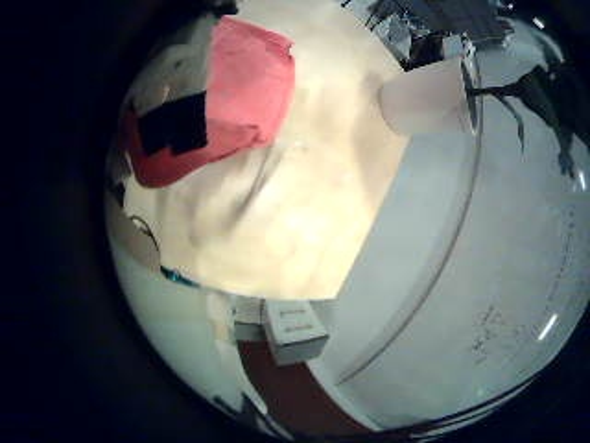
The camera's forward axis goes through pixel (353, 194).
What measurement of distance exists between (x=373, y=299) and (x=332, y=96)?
0.994 m

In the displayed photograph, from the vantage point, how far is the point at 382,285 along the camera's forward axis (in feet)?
2.403

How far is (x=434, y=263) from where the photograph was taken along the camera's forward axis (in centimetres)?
59.9

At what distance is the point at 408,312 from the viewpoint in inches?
22.41

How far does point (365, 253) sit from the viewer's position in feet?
2.918

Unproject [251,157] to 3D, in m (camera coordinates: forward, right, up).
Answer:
(0.193, -0.171, 0.062)

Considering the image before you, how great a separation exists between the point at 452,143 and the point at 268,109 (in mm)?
947

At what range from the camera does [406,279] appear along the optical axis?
2.156ft

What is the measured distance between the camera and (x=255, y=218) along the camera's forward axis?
21.6cm

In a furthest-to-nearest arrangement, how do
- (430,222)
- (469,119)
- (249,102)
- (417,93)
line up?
(430,222), (417,93), (469,119), (249,102)

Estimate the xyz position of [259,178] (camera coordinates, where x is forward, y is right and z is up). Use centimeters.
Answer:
(20.8, -16.3, 2.9)

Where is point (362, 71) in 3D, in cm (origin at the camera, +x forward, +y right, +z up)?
(26.6, 2.0, 30.4)

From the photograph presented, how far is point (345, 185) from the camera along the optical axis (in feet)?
1.040

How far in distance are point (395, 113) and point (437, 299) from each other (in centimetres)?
80.5

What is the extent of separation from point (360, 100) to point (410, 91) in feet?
0.378

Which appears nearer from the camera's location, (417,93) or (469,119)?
(469,119)

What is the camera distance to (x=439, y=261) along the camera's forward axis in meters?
0.585

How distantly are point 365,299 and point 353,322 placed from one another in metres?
0.221

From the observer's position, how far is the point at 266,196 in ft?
0.726

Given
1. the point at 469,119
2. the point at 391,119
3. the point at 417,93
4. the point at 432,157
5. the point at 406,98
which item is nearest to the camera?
the point at 469,119

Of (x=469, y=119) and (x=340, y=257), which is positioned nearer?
(x=469, y=119)

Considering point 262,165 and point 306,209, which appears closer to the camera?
point 262,165
